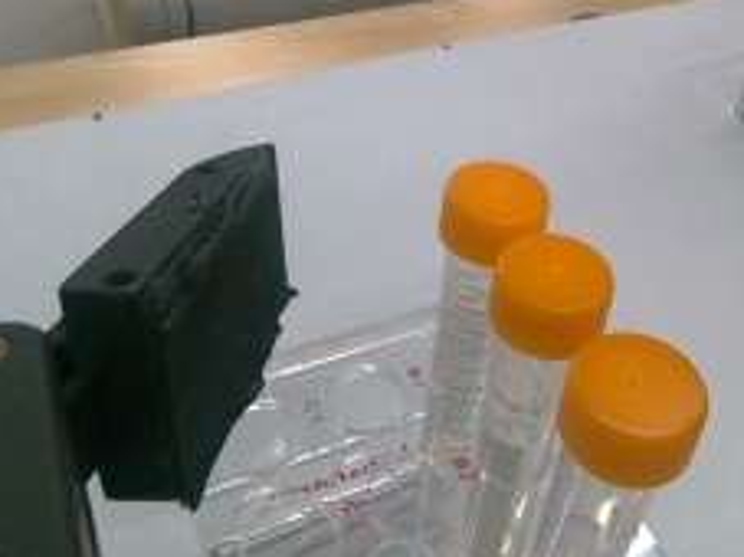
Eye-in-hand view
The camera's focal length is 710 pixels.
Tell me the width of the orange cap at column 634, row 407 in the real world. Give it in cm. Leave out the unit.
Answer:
2.0
